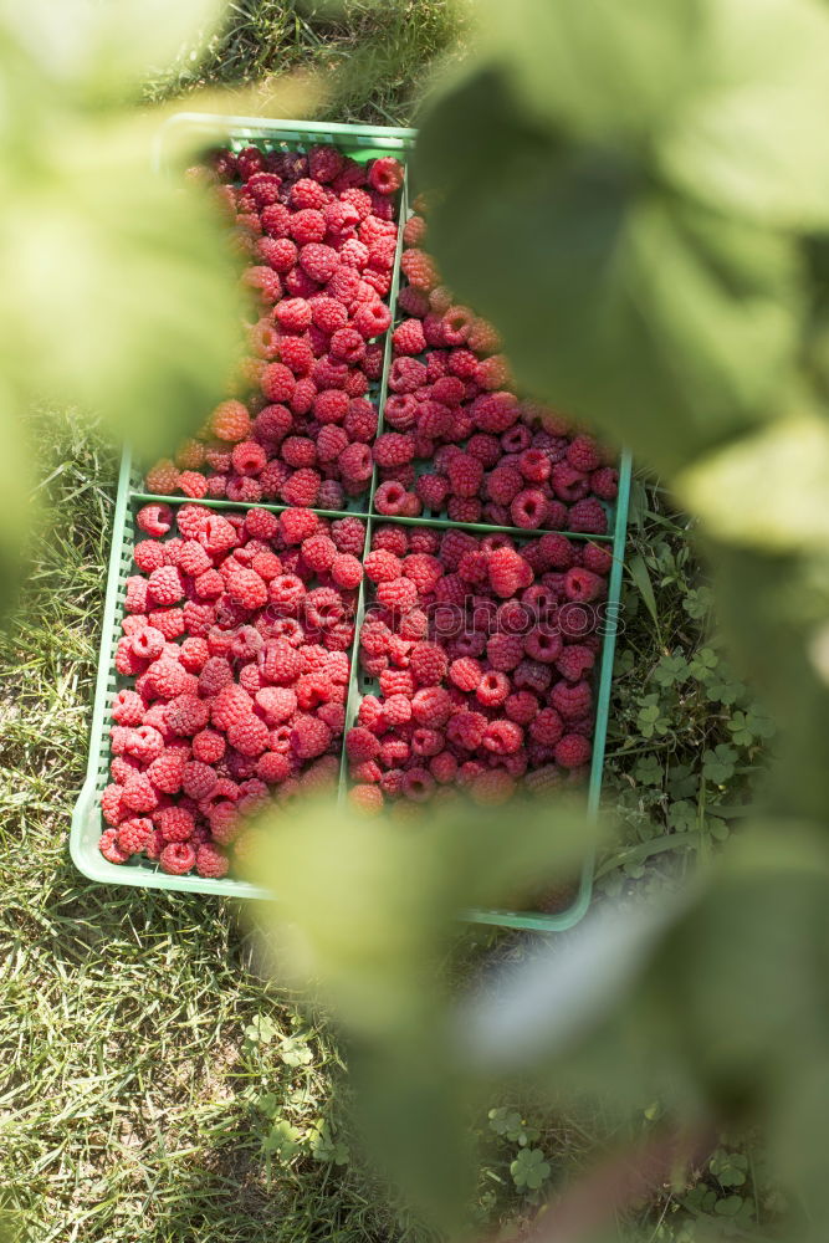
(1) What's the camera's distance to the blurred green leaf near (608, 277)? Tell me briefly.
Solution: It's roughly 35.5 centimeters from the lens.
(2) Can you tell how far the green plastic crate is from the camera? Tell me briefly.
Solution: Approximately 88.6 centimeters.
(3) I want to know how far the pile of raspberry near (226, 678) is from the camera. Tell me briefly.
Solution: Estimated at 88.8 centimeters.
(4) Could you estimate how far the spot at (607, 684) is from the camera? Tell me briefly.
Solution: It's 84.4 centimeters away.
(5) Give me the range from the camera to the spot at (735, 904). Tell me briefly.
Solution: 33.9 centimeters from the camera.
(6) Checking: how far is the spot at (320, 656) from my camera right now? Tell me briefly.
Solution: Roughly 87.9 centimeters from the viewpoint.
